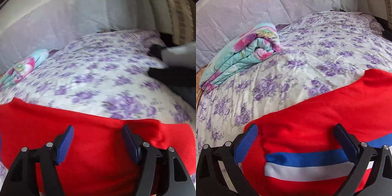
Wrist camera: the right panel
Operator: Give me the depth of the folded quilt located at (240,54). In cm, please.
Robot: 27.3 cm
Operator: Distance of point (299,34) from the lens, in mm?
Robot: 444 mm
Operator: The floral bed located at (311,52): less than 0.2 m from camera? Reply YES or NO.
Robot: NO
